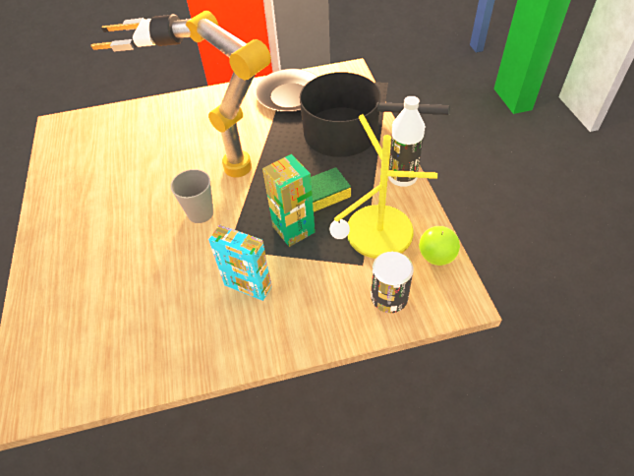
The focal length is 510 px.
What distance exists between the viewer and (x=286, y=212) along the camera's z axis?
1020mm

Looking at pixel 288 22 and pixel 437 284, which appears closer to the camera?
pixel 437 284

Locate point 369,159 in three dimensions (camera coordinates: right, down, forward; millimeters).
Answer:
(130, -195, 1260)

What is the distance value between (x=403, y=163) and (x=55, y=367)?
817mm

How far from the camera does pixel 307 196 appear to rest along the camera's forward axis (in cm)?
102.3

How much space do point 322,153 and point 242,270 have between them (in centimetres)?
44.3

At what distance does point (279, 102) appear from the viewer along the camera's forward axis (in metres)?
1.407

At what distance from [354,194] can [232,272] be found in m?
0.364

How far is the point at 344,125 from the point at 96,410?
30.58 inches

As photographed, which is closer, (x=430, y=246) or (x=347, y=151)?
(x=430, y=246)

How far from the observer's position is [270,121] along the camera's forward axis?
136.7 cm

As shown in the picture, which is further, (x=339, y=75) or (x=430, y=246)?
(x=339, y=75)

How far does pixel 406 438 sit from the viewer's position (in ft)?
5.693

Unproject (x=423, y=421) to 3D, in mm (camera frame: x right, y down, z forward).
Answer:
(362, 624, 1765)

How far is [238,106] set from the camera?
1.063m

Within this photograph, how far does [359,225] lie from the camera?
111.6 cm

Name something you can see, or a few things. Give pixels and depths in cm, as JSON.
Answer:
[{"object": "plate", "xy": [283, 89], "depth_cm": 144.5}, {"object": "sponge", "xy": [328, 189], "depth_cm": 115.3}, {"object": "can", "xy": [391, 281], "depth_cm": 91.4}, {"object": "box", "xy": [241, 262], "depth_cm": 94.1}]

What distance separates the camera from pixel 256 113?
139.0 cm
